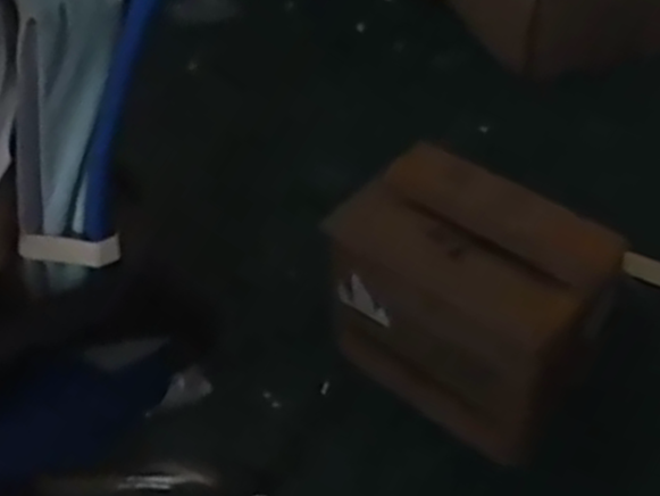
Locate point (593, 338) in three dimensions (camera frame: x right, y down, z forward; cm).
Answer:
(44.3, 15.2, 148.0)

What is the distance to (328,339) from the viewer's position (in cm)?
151.6

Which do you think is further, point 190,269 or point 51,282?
point 190,269

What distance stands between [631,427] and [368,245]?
0.515m

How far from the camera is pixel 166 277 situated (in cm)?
142.8

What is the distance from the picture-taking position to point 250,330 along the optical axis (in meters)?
1.476

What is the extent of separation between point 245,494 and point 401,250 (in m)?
0.423

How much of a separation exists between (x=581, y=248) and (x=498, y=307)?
145mm

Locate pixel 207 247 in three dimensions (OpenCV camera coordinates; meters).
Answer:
(-0.206, -0.001, 1.457)

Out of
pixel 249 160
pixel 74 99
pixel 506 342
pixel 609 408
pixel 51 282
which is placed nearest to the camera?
pixel 74 99

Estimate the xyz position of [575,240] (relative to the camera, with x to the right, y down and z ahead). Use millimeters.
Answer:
(339, -10, 1214)

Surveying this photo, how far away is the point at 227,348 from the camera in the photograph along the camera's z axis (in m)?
1.453

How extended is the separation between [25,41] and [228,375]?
0.890 metres

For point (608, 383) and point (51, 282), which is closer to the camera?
point (51, 282)

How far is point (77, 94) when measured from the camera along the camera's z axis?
66.8 cm

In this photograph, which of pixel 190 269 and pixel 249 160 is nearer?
pixel 190 269

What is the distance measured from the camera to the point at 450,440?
133.1 centimetres

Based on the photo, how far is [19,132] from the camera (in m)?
0.680

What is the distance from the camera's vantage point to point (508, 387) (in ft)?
4.123

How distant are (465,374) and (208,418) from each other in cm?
39.2

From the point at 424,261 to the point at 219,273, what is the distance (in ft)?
1.244

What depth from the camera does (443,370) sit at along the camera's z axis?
1278mm

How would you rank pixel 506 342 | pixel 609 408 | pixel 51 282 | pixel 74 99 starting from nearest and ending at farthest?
pixel 74 99, pixel 51 282, pixel 506 342, pixel 609 408
